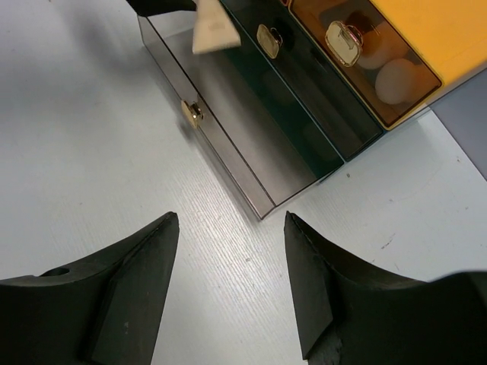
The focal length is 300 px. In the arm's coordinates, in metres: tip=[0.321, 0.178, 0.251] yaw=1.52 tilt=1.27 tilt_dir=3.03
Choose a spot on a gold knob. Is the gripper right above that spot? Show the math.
Gold knob: at (192, 112)
Going straight down, the gripper lands at: (202, 269)
Gap right in the picture ≈ -0.028 m
Gap up in the picture ≈ 0.192 m
Picture right, in the arm's axes = (cos(yaw), sin(yaw)) = (cos(1.52), sin(1.52)) = (0.051, 0.999)
Picture up, in the arm's axes = (-sin(yaw), cos(yaw)) = (-0.999, 0.051)
Move = gap right * picture right + gap up * picture up = -0.028 * (0.051, 0.999) + 0.192 * (-0.999, 0.051) = (-0.193, -0.018) m
Target = tip + move = (0.321, 0.178) + (-0.193, -0.018) = (0.128, 0.160) m
Distance to move = sqrt((-0.193)^2 + (-0.018)^2) = 0.194 m
Lined up (within 0.02 m)? 0.194 >= 0.02, so no
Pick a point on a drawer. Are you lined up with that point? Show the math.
Drawer: at (264, 137)
Going straight down, the gripper lands at: (202, 269)
Gap right in the picture ≈ 0.078 m
Gap up in the picture ≈ 0.190 m
Picture right, in the arm's axes = (cos(yaw), sin(yaw)) = (cos(1.52), sin(1.52)) = (0.051, 0.999)
Picture up, in the arm's axes = (-sin(yaw), cos(yaw)) = (-0.999, 0.051)
Move = gap right * picture right + gap up * picture up = 0.078 * (0.051, 0.999) + 0.190 * (-0.999, 0.051) = (-0.186, 0.088) m
Target = tip + move = (0.321, 0.178) + (-0.186, 0.088) = (0.135, 0.266) m
Distance to move = sqrt((-0.186)^2 + 0.088^2) = 0.206 m
Lined up (within 0.02 m)? 0.206 >= 0.02, so no
